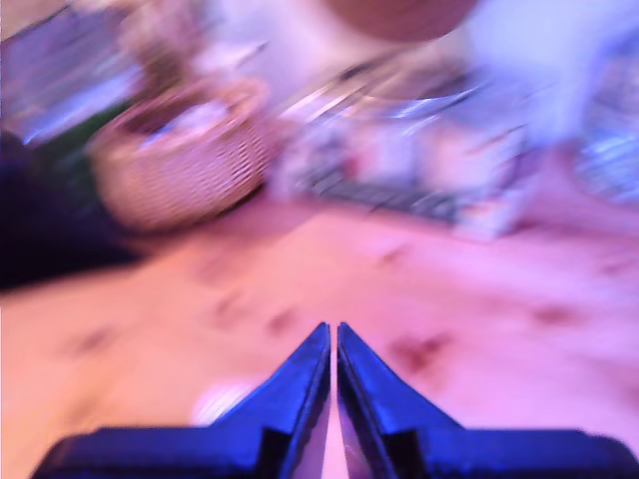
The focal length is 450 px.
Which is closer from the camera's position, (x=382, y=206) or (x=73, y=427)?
(x=73, y=427)

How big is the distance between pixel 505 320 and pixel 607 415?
0.112m

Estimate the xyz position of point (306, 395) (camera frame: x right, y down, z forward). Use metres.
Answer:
(-0.004, 0.030, 0.089)

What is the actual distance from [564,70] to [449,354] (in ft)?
1.357

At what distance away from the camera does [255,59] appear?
685mm

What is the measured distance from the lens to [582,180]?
0.583 meters

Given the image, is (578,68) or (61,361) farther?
(578,68)

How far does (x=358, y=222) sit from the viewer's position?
594mm

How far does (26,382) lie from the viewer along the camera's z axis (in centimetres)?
44.1

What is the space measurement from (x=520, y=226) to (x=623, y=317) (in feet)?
0.524

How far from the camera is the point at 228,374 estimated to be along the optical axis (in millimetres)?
418

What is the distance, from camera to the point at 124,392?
0.416 metres

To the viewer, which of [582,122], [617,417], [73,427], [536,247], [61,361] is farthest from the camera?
[582,122]

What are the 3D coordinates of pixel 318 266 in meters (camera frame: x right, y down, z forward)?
(-0.010, 0.029, 0.529)

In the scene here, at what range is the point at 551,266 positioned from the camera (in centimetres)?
47.9

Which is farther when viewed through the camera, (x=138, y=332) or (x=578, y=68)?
(x=578, y=68)

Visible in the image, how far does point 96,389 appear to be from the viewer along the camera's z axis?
424 millimetres

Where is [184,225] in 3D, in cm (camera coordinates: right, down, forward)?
(-18.5, -2.2, 58.9)

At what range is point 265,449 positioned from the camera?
5.6cm

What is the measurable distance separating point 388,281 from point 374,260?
4.0cm

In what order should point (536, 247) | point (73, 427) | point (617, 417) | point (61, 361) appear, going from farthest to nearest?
point (536, 247) > point (61, 361) > point (73, 427) > point (617, 417)

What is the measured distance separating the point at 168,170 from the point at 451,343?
0.367 m
